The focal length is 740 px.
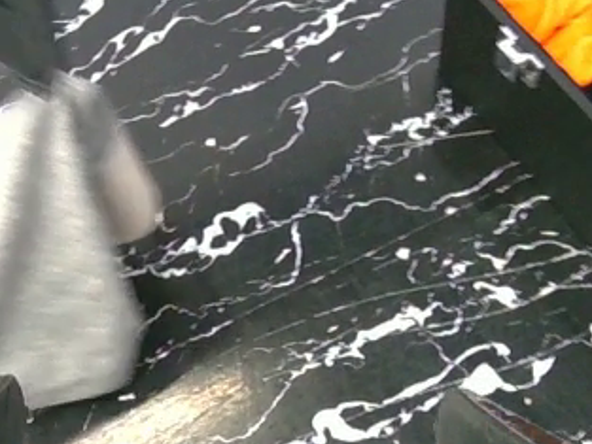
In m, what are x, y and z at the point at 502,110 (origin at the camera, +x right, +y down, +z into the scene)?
(0.109, -0.058, 0.414)

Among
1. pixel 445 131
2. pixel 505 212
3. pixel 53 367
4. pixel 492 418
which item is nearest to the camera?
pixel 492 418

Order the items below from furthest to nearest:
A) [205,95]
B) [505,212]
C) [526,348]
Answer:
[205,95], [505,212], [526,348]

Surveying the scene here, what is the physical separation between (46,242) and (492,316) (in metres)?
0.222

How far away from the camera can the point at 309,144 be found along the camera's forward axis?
17.54 inches

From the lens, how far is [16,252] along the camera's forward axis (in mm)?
310

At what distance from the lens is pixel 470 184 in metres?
0.422

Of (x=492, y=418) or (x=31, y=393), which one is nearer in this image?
(x=492, y=418)

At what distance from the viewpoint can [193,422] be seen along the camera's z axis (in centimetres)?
36.7

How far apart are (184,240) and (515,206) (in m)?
0.182

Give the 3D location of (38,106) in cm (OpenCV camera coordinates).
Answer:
(-10.3, -4.6, 29.6)

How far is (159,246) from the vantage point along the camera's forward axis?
0.421m

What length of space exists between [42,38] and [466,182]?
240mm

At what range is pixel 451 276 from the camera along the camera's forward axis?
395 millimetres

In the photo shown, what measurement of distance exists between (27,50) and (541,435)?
243 mm

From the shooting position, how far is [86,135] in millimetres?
312

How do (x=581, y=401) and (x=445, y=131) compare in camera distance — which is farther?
(x=445, y=131)

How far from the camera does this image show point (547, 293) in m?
0.385

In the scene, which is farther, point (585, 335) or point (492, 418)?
point (585, 335)

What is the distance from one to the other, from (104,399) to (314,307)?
0.122 m

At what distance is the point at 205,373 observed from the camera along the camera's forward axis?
14.95 inches

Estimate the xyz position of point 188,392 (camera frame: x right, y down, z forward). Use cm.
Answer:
(-5.6, 8.8, 37.6)

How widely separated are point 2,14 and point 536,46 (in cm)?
24.0
